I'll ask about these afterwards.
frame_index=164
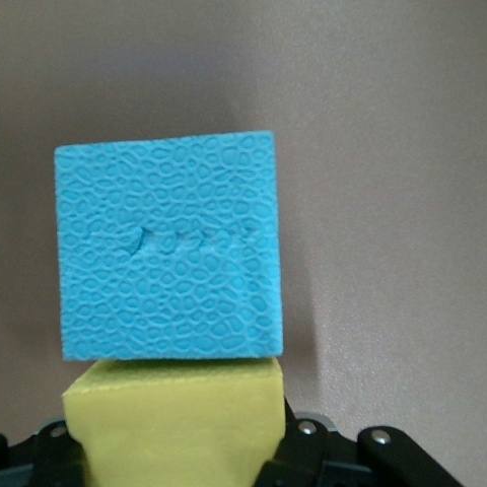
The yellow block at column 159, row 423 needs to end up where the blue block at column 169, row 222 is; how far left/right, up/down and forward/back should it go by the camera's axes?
right by 2 millimetres, then up by 50 millimetres, then forward by 0 millimetres
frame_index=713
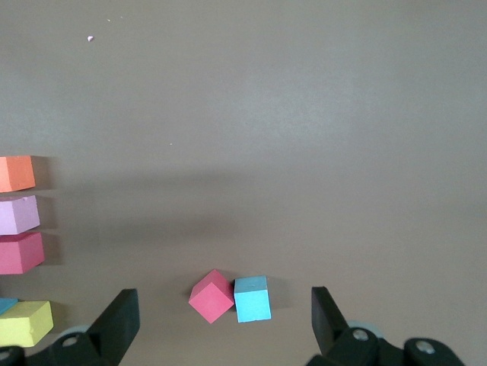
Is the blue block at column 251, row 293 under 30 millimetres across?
no
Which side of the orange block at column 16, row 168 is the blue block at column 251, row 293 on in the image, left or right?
right
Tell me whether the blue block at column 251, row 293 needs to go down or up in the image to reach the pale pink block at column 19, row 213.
up
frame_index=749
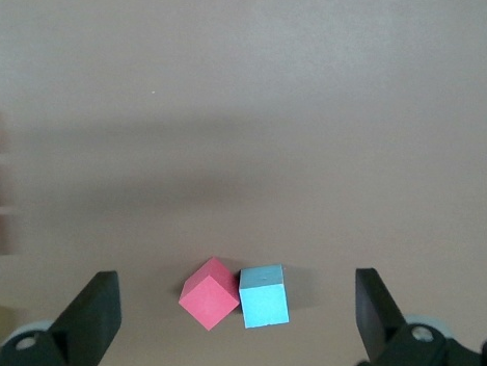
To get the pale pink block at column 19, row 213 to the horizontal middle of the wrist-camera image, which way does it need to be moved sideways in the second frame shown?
right
